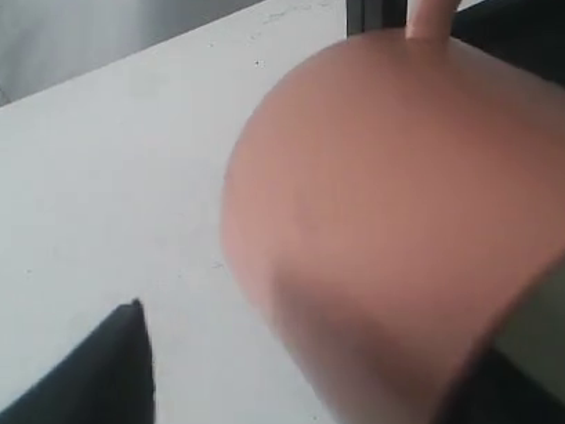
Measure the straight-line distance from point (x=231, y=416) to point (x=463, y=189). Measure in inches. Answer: 11in
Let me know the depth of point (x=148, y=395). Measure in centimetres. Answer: 11cm
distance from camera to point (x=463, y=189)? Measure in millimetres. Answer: 104mm
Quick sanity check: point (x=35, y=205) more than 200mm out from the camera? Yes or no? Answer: Yes
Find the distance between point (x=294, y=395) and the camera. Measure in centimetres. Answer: 36cm
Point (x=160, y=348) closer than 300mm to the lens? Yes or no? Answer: No
